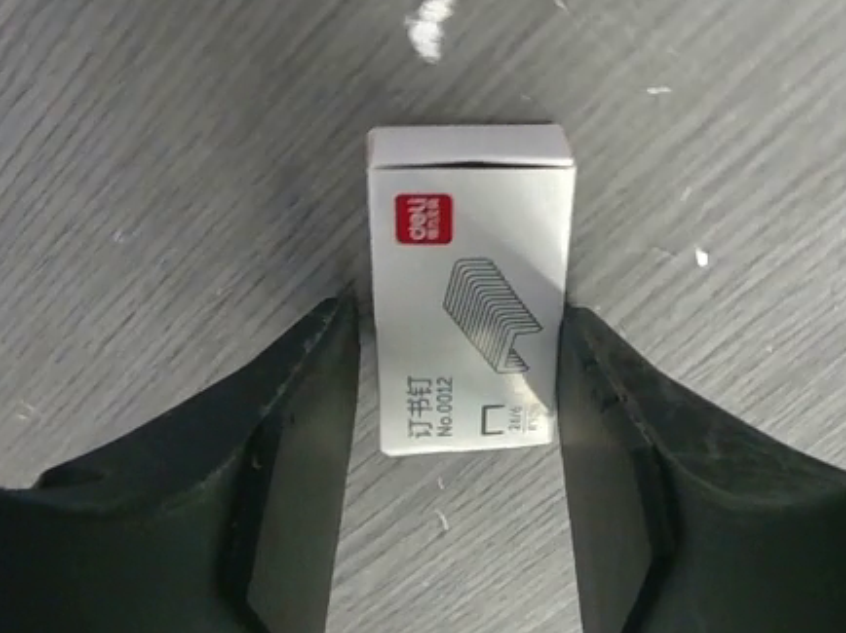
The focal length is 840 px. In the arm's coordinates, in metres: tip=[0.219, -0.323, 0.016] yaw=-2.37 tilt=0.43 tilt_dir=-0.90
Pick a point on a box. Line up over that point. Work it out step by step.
Box: at (470, 184)
Where the gripper would land: (449, 314)
Offset right in the image: about 0.002 m
Offset up in the image: about 0.033 m
Image right, in the arm's axes = (cos(yaw), sin(yaw)) = (cos(-2.37), sin(-2.37)) = (-0.717, -0.697)
Image up, in the arm's axes = (-sin(yaw), cos(yaw)) = (0.697, -0.717)
Move = offset right * image right + offset up * image up = 0.002 * (-0.717, -0.697) + 0.033 * (0.697, -0.717) = (0.022, -0.025) m
Target = tip + move = (0.219, -0.323) + (0.022, -0.025) = (0.241, -0.348) m
Length of the move = sqrt(0.022^2 + (-0.025)^2) = 0.033 m
Lined up before moving (within 0.02 m)? 0.033 >= 0.02, so no
